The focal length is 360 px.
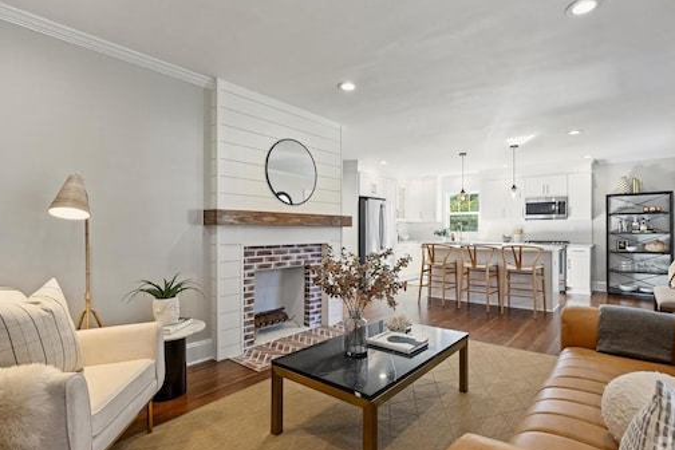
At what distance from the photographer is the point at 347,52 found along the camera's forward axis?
8.96ft

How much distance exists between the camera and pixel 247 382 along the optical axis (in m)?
2.89

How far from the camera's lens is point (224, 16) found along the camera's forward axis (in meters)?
2.36

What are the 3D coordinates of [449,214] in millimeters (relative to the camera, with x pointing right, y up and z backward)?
(2697, 236, -8492)

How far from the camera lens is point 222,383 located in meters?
2.87

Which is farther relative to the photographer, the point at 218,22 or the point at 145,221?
the point at 145,221

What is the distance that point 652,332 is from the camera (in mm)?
1903

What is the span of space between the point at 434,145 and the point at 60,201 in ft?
15.1

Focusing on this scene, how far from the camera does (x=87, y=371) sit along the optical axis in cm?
202

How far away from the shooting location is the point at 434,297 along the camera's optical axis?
5.97m

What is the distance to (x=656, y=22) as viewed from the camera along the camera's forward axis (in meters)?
2.14

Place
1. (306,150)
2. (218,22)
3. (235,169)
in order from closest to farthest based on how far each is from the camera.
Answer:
(218,22) → (235,169) → (306,150)

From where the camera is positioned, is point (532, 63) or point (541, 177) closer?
point (532, 63)

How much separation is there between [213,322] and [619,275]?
6.72 meters

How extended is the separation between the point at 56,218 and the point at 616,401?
10.7 feet

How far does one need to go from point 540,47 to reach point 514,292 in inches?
145

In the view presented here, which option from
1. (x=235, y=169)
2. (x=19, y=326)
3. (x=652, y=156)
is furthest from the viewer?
(x=652, y=156)

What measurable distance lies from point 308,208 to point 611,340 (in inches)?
120

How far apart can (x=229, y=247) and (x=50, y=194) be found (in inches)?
51.7

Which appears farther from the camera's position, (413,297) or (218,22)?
(413,297)

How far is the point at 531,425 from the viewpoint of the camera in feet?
4.41

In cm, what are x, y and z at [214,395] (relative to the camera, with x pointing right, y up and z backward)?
(-87, -123, -267)

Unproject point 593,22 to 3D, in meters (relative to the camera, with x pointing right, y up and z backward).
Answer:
(1.61, 1.27, -2.17)
